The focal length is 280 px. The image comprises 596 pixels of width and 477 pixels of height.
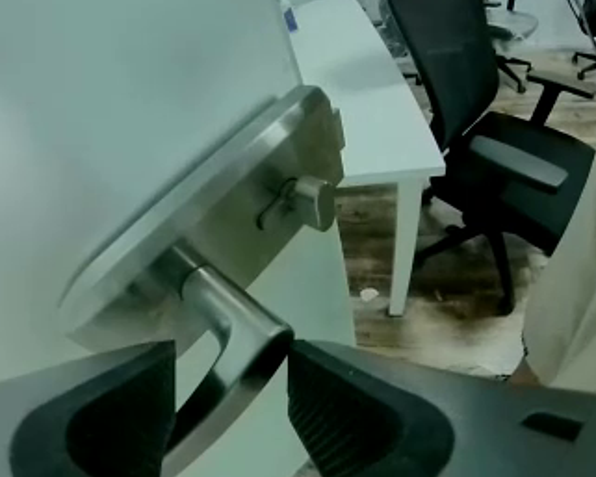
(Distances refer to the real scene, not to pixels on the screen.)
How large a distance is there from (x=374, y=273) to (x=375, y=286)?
57 mm

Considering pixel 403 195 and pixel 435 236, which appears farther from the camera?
pixel 435 236

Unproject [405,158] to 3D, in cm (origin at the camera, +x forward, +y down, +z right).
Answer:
(52.6, -14.8, 20.9)

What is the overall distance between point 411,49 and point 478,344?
93.3cm

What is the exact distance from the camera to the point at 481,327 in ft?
3.086

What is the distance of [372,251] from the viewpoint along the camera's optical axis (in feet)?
3.850

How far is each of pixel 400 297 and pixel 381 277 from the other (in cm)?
20.3

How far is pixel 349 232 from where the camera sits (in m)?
1.243

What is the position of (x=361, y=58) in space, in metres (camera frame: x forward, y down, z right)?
(0.815, -0.571, 0.227)

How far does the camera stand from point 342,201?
135.1 cm

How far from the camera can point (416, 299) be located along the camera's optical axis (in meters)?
1.035

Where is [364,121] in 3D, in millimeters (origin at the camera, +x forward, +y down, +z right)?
(626, -266, 162)

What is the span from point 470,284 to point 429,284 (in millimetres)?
156

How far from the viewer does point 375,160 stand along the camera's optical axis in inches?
21.45

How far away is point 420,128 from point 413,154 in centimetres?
8.4

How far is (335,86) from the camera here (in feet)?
2.499

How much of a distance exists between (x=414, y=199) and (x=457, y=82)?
16.14 inches

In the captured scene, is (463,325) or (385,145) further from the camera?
(463,325)

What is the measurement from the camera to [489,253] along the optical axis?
107.0 centimetres

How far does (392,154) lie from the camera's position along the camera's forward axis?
21.31 inches
